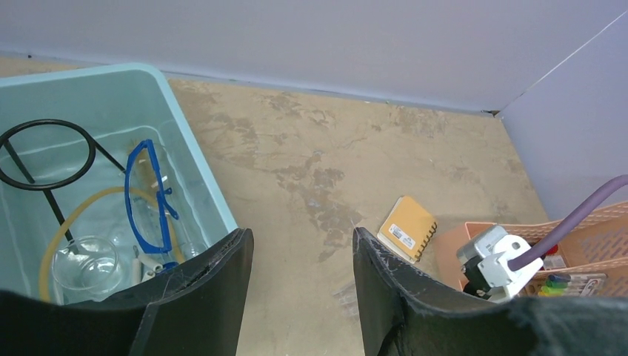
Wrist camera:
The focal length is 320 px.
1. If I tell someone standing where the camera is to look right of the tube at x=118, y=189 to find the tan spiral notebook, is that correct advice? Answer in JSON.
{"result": "yes"}
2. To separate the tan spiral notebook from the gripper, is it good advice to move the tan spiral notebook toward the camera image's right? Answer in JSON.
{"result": "yes"}
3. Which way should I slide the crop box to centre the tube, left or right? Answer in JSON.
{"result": "left"}
